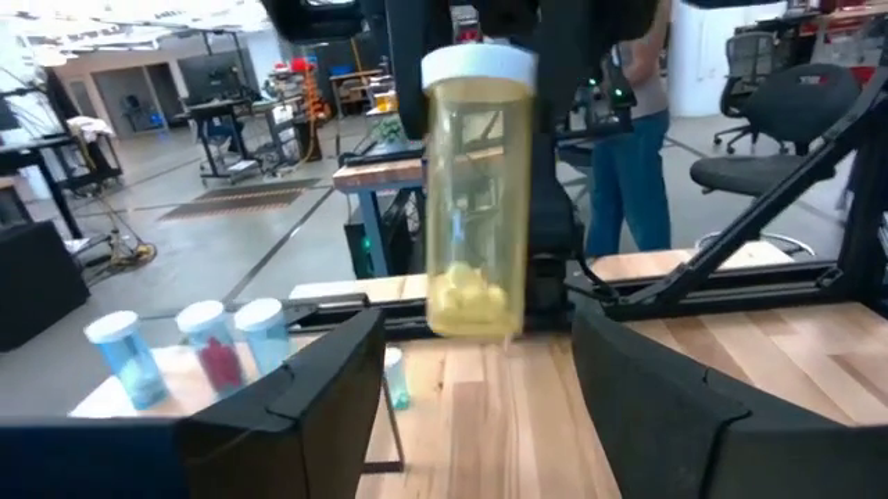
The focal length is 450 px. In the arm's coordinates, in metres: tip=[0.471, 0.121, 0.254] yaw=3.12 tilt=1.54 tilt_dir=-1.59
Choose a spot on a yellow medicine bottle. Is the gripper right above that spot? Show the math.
Yellow medicine bottle: at (479, 196)
Going straight down, the gripper lands at: (488, 331)
Error right in the picture ≈ 0.002 m
Error up in the picture ≈ 0.012 m
Picture right, in the arm's axes = (cos(yaw), sin(yaw)) = (cos(3.12), sin(3.12)) = (-1.000, 0.022)
Picture up, in the arm's axes = (-sin(yaw), cos(yaw)) = (-0.022, -1.000)
Move = error right × picture right + error up × picture up = 0.002 × (-1.000, 0.022) + 0.012 × (-0.022, -1.000) = (-0.002, -0.012) m
New position = tip + move = (0.471, 0.121) + (-0.002, -0.012) = (0.469, 0.109) m
Length of the move = √((-0.002)² + (-0.012)²) = 0.012 m
Lined up (within 0.02 m)? 0.012 < 0.02, so yes
